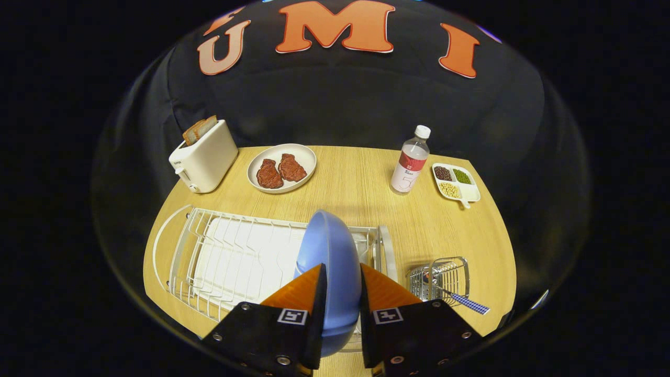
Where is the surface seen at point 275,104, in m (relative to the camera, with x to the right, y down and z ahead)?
(-0.221, -0.358, 0.481)

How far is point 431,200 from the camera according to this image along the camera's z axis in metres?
0.390

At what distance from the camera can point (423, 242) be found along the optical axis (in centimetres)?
31.5

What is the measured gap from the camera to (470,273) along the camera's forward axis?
0.252m

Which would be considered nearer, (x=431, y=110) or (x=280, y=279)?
(x=280, y=279)

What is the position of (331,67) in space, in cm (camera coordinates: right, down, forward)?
(-2.6, -43.4, 36.7)

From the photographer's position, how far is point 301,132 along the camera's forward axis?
579 millimetres

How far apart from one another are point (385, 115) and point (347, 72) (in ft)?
0.682

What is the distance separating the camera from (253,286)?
0.786 ft

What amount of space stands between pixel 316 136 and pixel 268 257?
0.491 m

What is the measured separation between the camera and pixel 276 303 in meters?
0.074

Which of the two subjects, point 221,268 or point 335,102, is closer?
point 221,268

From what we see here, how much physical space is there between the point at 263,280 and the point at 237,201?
23.3 centimetres

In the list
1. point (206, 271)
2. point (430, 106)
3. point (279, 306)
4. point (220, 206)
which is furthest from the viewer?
point (430, 106)

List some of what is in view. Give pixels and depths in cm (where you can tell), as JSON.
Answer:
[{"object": "worktop", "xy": [361, 183], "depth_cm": 42.1}, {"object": "spoon", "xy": [460, 300]}, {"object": "bottle", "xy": [410, 162], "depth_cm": 31.7}, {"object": "blue plate", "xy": [330, 251]}, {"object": "dish rack", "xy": [219, 256], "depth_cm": 26.7}, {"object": "basket", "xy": [445, 277], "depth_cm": 24.7}]

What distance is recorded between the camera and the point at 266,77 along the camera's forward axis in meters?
0.389

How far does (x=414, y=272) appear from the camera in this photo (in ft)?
0.799

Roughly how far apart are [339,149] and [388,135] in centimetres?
19.8
